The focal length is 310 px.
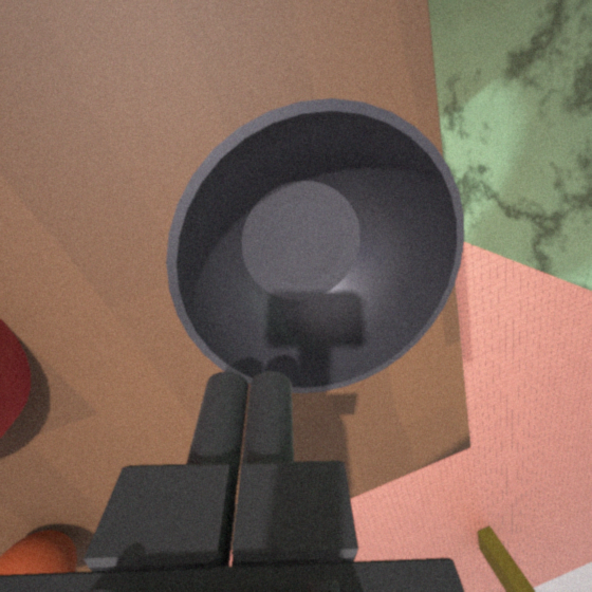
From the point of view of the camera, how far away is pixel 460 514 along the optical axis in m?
2.127

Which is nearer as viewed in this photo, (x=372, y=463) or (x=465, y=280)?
(x=372, y=463)

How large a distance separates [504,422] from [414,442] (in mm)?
2000

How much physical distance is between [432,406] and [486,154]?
0.390m

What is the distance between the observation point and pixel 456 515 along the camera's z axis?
6.960ft

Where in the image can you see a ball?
(40, 554)

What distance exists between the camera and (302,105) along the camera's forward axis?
0.086 metres

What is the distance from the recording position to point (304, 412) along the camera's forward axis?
197 mm

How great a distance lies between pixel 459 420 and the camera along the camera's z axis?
23.2 cm

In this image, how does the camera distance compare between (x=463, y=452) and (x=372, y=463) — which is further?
(x=463, y=452)

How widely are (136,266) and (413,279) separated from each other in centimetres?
12.4

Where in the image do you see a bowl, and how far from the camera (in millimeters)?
[315, 244], 147 millimeters

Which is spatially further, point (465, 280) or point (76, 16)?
point (465, 280)

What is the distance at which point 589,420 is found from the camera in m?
1.946

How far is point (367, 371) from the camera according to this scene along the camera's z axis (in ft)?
0.436

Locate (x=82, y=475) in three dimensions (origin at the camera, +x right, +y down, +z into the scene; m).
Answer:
(-0.126, 0.106, 0.183)

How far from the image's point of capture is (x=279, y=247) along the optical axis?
144 mm

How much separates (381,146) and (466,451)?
2204mm

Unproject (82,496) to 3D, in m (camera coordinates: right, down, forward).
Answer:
(-0.131, 0.123, 0.190)
